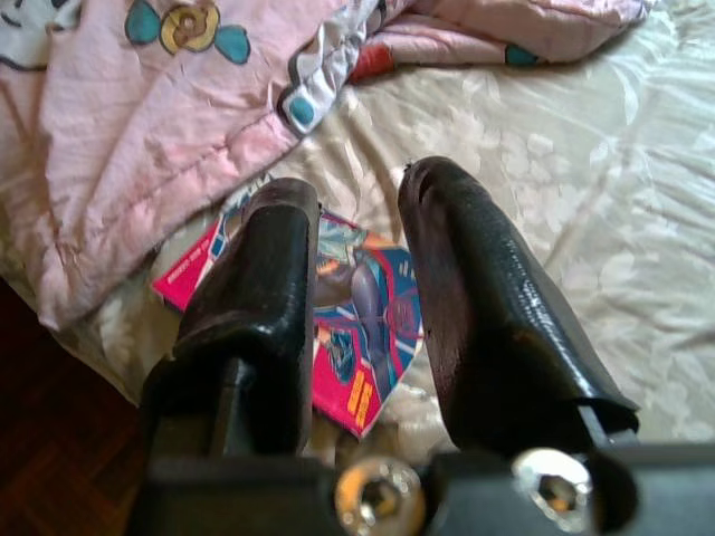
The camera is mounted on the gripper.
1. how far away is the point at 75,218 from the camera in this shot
41 centimetres.
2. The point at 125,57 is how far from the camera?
48 centimetres.
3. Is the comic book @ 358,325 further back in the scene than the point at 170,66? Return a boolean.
False
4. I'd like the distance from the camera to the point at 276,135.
47 centimetres.
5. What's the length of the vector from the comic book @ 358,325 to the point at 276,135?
23 centimetres.
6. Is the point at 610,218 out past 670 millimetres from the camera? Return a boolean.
False
